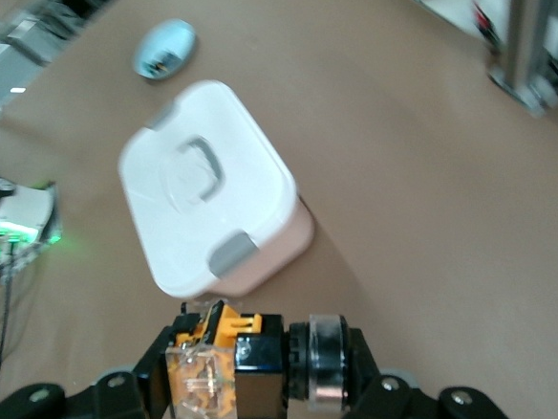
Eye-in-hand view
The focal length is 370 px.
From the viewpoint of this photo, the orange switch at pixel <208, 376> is 12.9 centimetres away.
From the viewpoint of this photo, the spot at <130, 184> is 58.9 centimetres away.
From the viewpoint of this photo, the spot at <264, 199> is 46.0 centimetres away.
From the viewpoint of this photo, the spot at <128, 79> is 105.0 centimetres away.
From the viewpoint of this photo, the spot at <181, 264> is 47.9 centimetres away.
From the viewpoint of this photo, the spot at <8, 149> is 120.6 centimetres away.
